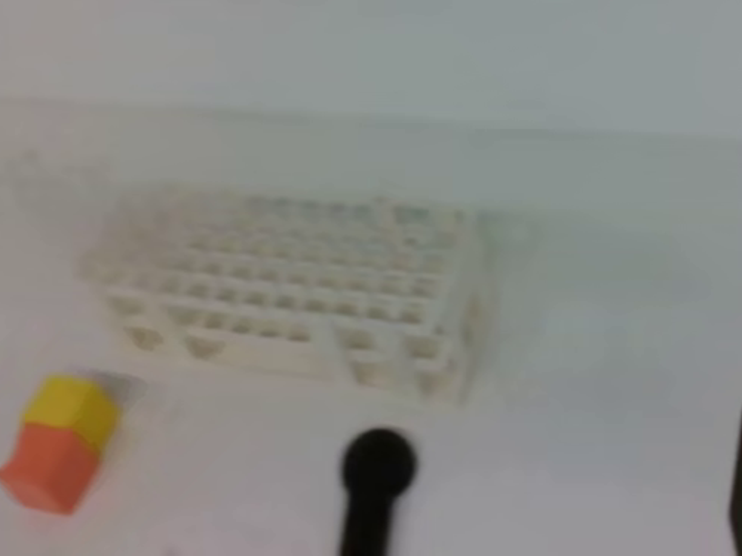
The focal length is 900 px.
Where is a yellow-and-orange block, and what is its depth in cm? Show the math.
Location: (69, 423)
Opposite edges: (22, 425), (100, 462)
Size in the image = sqrt((100 - 22)^2 + (462 - 425)^2) = 86 px
Physical size: about 4.6 cm
Distance from the camera = focal length * physical size / size in the image = 900 * 4.6 / 86 = 48.1 cm
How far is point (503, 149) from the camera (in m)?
0.659
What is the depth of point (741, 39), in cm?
59.6
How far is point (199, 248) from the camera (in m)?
0.601
